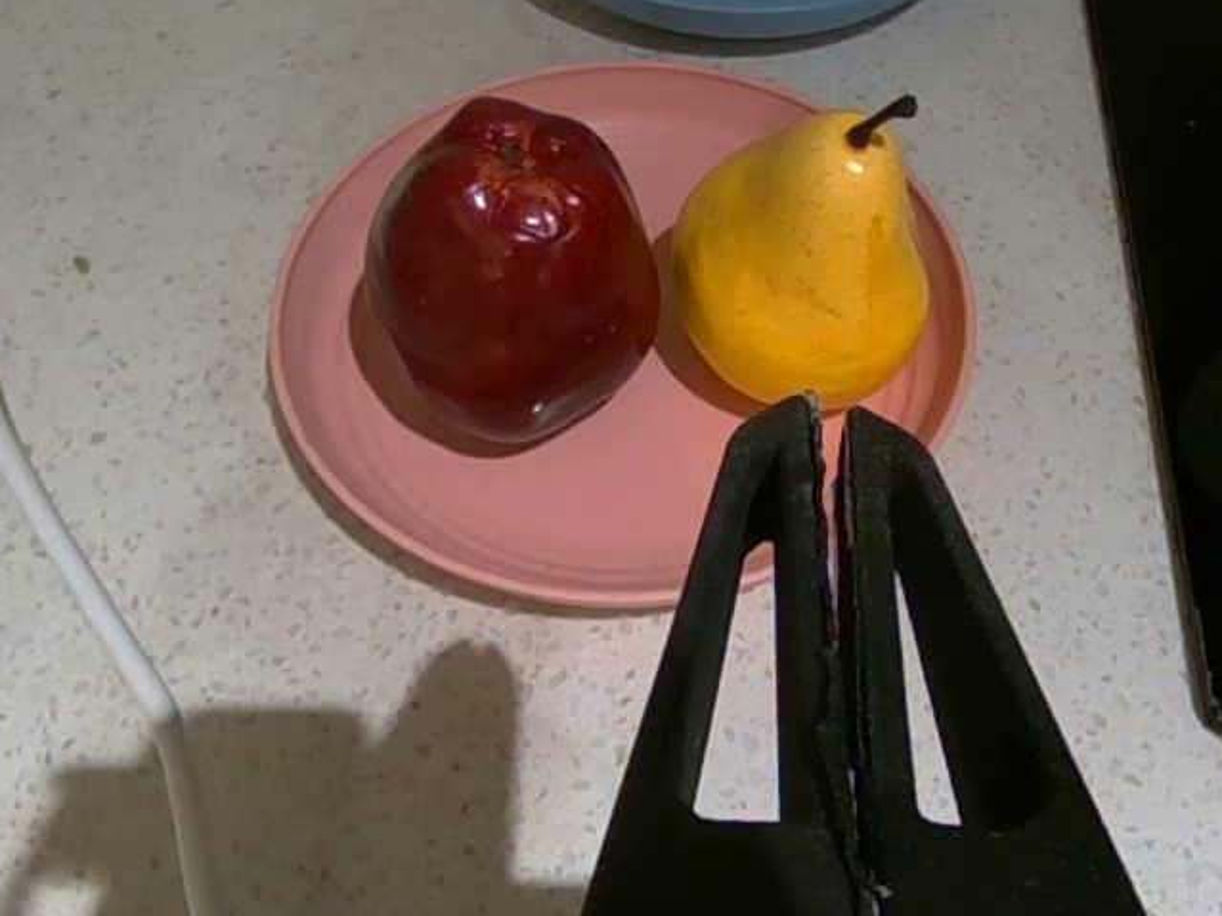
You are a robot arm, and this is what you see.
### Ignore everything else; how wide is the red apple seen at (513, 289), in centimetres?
Roughly 6.8 centimetres

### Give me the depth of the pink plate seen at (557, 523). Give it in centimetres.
Roughly 33.6 centimetres

